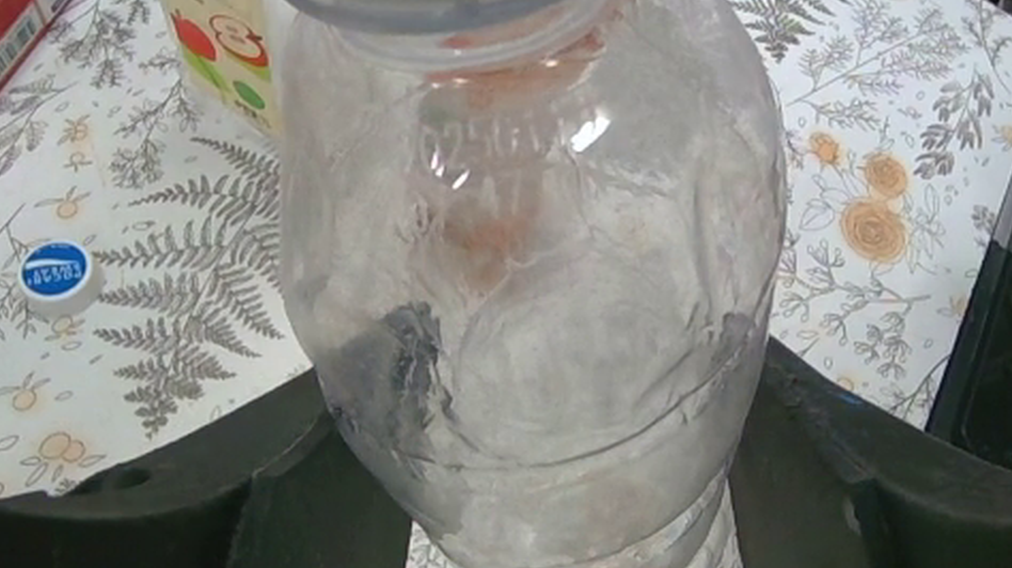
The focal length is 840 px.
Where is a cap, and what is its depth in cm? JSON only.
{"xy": [58, 274], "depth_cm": 34.9}
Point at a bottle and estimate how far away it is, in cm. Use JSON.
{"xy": [534, 193], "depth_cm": 7.4}
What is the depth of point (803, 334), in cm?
42.9
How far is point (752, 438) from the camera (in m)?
0.117
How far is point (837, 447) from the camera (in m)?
0.085
